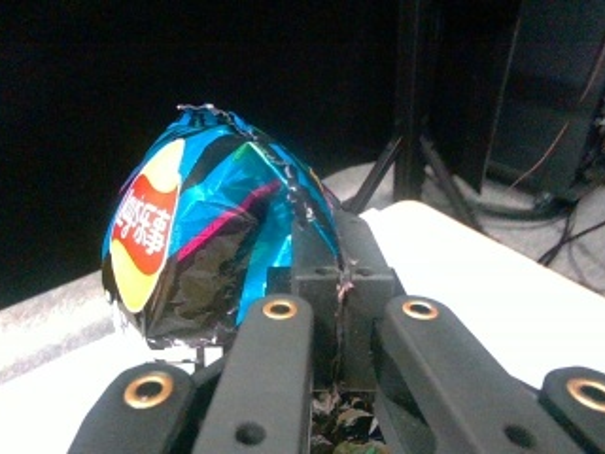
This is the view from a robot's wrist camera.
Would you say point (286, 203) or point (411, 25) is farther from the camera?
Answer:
point (411, 25)
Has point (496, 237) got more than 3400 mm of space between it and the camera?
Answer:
No.
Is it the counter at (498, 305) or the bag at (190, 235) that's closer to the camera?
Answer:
bag
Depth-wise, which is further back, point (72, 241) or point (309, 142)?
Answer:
point (309, 142)
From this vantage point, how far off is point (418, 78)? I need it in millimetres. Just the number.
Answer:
1292
